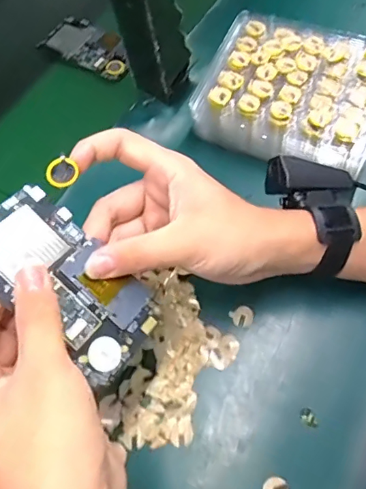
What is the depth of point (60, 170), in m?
0.302
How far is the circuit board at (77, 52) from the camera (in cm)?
58.0
